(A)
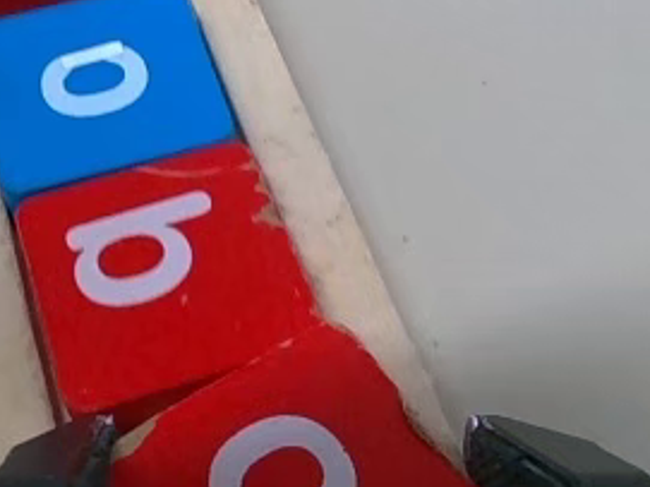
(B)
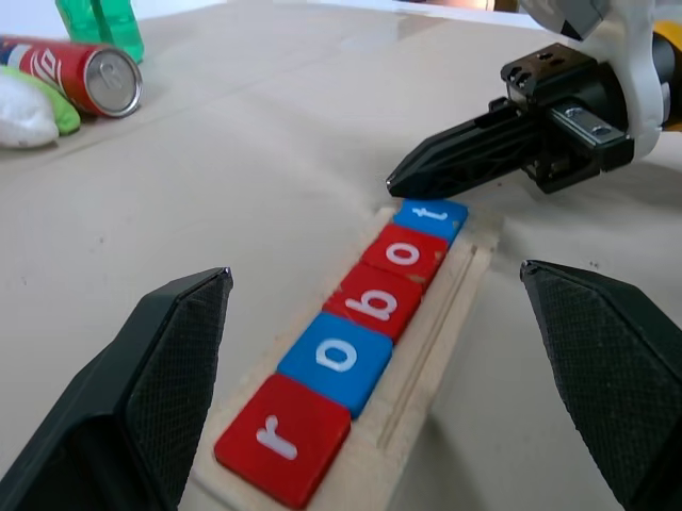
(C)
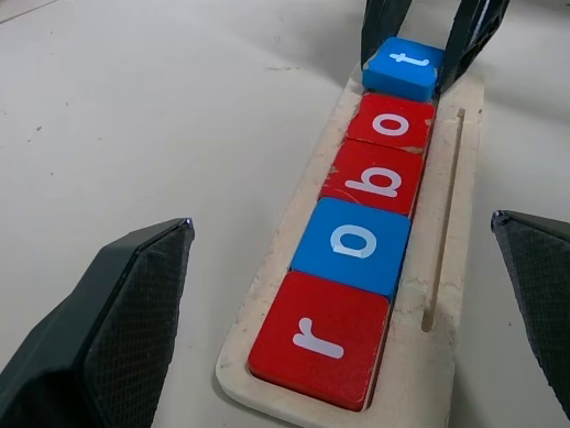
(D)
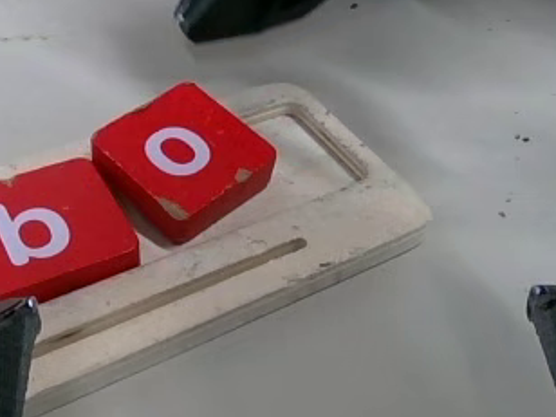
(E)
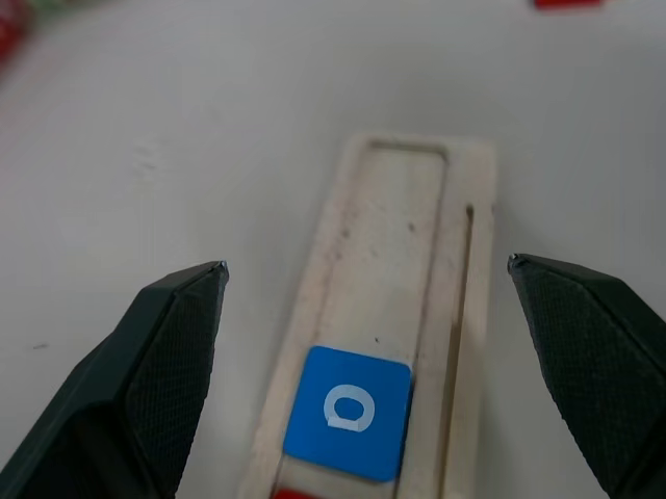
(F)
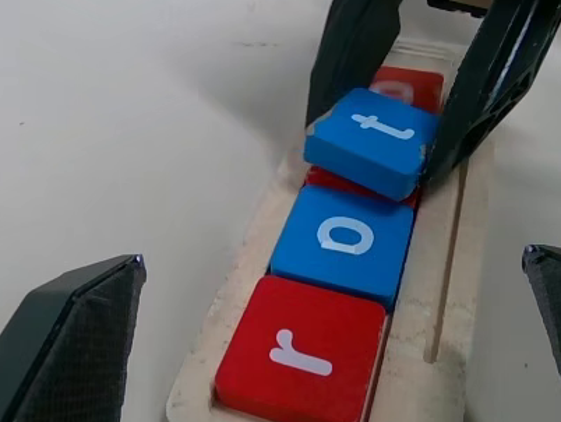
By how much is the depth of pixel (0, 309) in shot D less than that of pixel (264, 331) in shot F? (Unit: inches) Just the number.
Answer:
1.0
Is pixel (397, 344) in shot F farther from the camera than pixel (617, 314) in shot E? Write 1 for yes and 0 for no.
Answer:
1
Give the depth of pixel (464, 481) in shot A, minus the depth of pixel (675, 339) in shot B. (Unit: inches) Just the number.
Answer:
1.3
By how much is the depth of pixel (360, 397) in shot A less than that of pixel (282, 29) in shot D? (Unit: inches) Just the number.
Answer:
4.6
